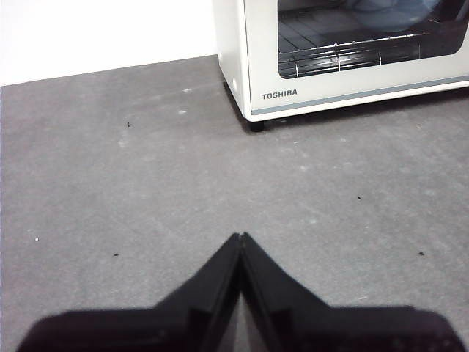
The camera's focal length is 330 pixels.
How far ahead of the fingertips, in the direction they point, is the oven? 276mm
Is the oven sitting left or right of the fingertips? Right
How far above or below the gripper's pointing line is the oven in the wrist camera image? Up by 66mm
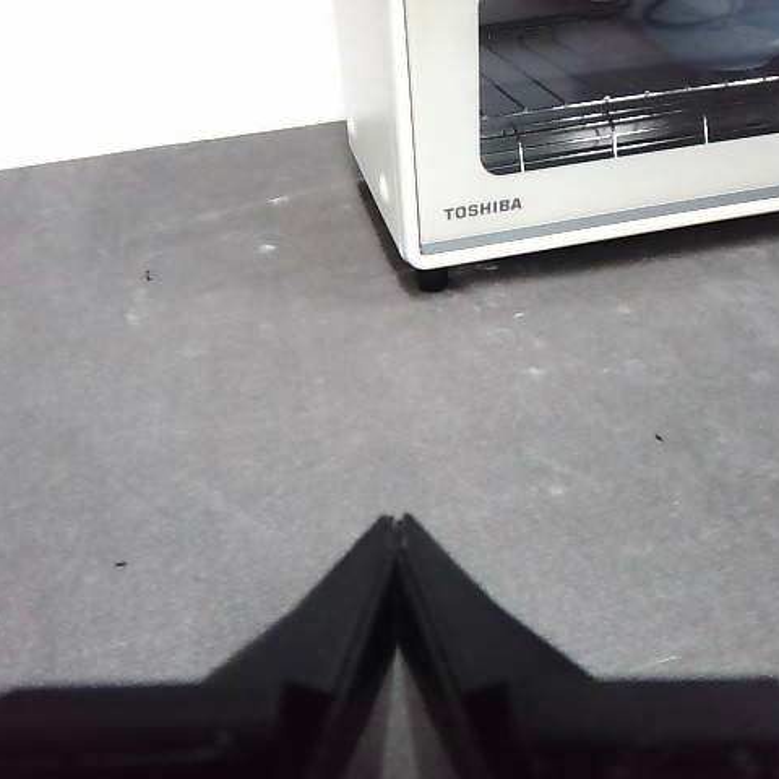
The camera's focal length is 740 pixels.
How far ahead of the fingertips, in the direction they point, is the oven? 275mm
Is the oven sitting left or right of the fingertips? Right
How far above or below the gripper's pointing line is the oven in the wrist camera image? Up by 66mm
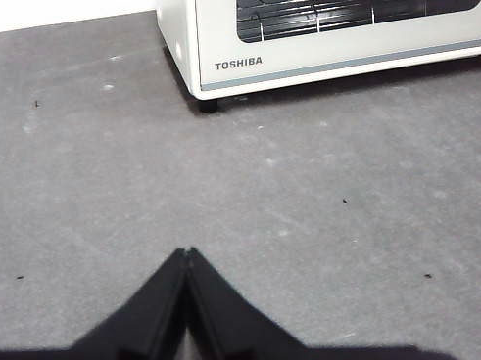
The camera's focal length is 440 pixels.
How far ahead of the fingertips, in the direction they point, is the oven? 276mm
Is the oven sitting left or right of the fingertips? Right
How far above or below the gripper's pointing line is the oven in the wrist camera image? Up by 66mm
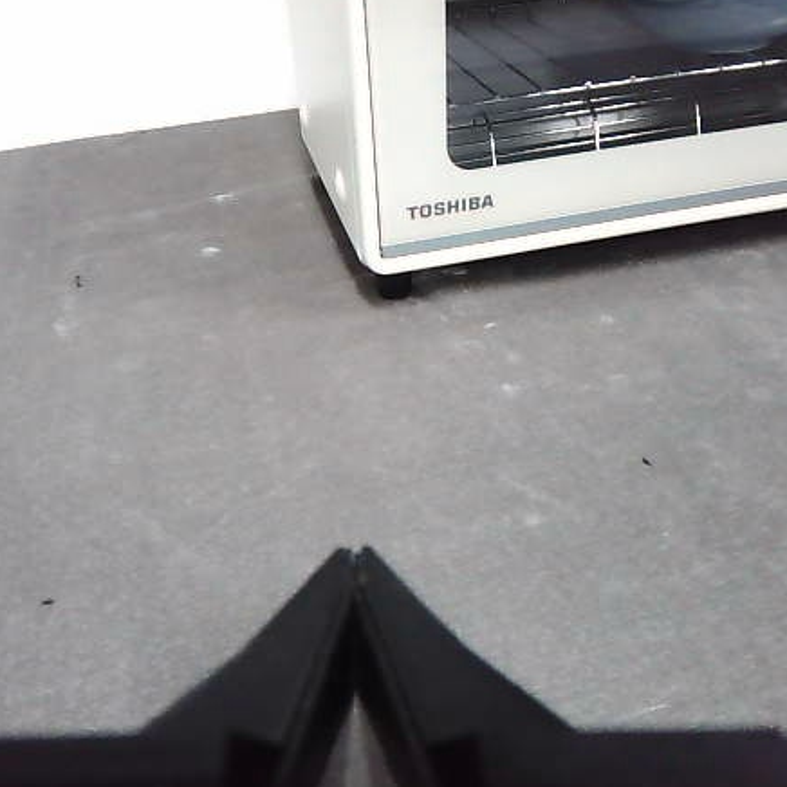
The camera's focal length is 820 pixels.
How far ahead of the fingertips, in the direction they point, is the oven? 275mm
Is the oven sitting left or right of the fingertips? Right
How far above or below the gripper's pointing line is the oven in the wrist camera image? Up by 66mm
